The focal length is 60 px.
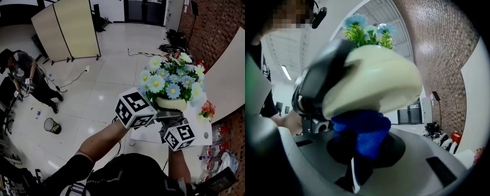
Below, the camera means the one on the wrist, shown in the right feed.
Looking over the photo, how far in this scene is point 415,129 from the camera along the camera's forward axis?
254.2 cm

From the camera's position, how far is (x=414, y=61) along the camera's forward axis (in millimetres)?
3746

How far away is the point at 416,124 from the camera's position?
3.336 metres

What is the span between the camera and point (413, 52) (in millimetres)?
3027

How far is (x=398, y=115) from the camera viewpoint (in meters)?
4.332

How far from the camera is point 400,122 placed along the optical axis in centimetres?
416.0
